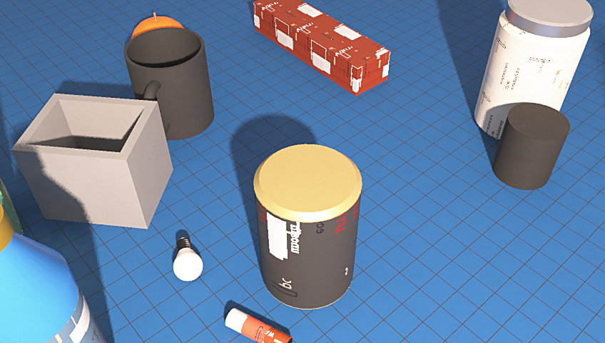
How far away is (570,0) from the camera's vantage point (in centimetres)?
49.7

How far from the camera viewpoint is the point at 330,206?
1.162 feet

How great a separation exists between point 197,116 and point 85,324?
0.928ft

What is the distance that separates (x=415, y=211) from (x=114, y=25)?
48.8cm

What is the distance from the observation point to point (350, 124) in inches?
23.12

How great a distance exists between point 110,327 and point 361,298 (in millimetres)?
192

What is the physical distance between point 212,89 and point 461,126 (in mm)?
280

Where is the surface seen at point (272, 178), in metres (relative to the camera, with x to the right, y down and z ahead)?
(-0.020, 0.005, 0.373)

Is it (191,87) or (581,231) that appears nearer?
(581,231)

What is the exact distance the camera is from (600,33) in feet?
2.361

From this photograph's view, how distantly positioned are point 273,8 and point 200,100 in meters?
0.198

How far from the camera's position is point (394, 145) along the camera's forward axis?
56.3cm

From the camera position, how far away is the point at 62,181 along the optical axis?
0.455 m

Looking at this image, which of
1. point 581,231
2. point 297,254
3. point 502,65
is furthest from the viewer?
point 502,65

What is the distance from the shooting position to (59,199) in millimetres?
472

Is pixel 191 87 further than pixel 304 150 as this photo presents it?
Yes

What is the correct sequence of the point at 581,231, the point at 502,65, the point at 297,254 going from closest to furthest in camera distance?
the point at 297,254
the point at 581,231
the point at 502,65

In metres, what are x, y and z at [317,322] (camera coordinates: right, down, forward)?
(0.011, 0.114, 0.418)

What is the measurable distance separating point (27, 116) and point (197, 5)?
0.292 metres

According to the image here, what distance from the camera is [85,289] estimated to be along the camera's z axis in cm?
44.0

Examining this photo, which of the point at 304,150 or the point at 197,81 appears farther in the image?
the point at 197,81

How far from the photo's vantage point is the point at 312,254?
0.374 m

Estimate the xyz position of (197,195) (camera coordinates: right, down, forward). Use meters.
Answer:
(-0.097, 0.022, 0.514)
